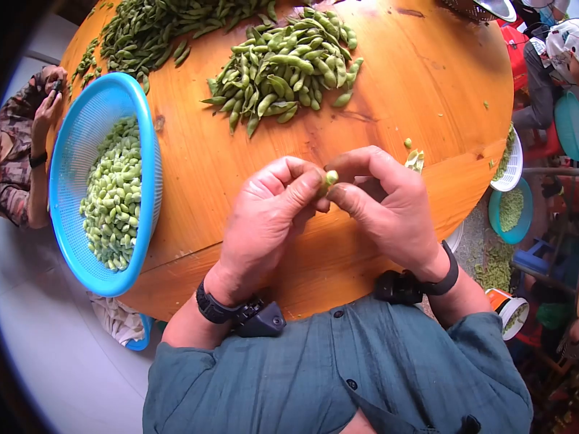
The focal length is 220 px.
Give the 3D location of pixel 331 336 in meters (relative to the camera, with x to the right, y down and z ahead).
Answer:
(0.041, 0.128, 0.210)

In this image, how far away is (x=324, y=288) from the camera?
0.901 feet

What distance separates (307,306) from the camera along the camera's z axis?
28.2 centimetres

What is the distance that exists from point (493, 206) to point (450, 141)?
109.9cm

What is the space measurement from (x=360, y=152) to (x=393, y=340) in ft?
0.598

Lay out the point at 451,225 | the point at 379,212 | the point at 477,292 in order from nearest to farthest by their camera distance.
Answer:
1. the point at 379,212
2. the point at 477,292
3. the point at 451,225

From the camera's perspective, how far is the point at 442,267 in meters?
0.179

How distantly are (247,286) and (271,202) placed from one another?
0.277ft

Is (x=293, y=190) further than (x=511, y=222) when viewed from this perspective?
No

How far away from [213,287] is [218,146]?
0.543 feet

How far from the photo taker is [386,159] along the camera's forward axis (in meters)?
0.163

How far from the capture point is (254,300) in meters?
0.227

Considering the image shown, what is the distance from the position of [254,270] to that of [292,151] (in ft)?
0.465

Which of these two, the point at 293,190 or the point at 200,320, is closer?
the point at 293,190

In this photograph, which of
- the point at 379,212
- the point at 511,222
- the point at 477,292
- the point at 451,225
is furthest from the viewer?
the point at 511,222

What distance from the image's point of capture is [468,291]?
7.49 inches

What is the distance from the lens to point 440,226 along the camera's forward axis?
9.83 inches

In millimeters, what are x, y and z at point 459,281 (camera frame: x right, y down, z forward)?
(187, 74, 186)

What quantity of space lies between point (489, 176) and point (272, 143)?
323 mm

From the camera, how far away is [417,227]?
0.527ft

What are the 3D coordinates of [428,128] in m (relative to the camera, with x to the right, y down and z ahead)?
(0.178, -0.118, 0.234)

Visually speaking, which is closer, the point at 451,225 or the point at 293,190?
the point at 293,190

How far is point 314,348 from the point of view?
0.649ft
